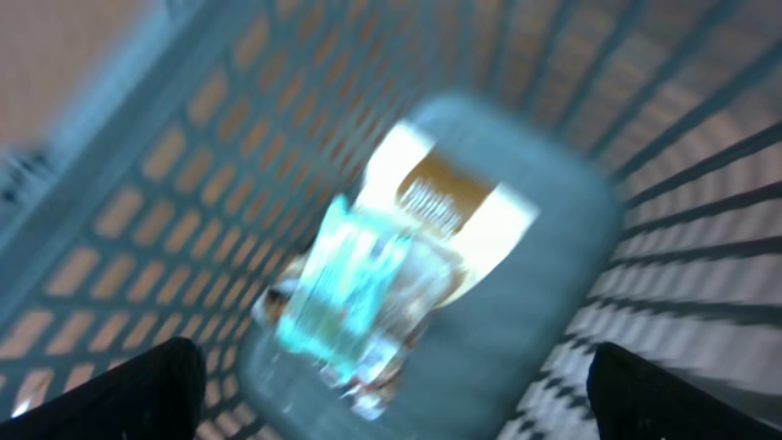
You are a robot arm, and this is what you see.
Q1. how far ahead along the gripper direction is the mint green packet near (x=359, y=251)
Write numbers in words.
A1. nine inches

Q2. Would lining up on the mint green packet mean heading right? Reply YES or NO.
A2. NO

